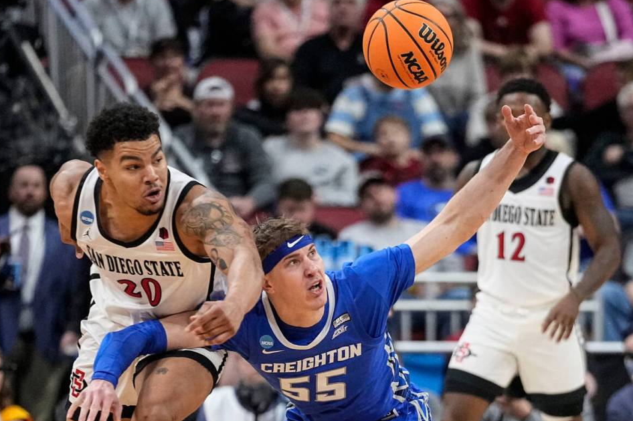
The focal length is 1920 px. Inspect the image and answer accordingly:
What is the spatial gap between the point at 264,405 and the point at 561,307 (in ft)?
11.2

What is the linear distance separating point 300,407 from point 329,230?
714cm

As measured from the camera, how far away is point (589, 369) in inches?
596

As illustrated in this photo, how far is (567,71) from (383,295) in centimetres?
1220

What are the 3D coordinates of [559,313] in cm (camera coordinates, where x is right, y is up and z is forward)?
(142, -60, 1125)

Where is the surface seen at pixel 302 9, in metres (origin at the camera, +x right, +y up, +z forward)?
(-0.15, 2.18, 20.76)

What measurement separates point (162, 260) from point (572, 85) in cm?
1186

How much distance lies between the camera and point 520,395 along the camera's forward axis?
40.0 feet

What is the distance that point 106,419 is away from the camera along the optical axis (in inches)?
324

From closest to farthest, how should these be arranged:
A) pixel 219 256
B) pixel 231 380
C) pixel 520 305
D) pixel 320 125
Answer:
pixel 219 256 → pixel 520 305 → pixel 231 380 → pixel 320 125

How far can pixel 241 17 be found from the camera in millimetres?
20460

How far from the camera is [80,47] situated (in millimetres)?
17017

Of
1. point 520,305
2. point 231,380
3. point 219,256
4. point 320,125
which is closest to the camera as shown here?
point 219,256

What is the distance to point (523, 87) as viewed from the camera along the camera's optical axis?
38.2 ft

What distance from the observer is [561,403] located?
1169cm

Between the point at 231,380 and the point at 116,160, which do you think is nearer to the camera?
the point at 116,160

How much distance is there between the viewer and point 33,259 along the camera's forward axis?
51.2 feet

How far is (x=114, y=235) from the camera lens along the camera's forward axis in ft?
31.4

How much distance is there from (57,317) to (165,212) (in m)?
6.30

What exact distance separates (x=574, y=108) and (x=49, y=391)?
25.6 feet

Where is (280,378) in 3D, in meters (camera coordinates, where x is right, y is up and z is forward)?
(-0.17, -0.80, 9.14)

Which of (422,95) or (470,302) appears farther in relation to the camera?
(422,95)

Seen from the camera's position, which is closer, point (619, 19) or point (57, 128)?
point (57, 128)
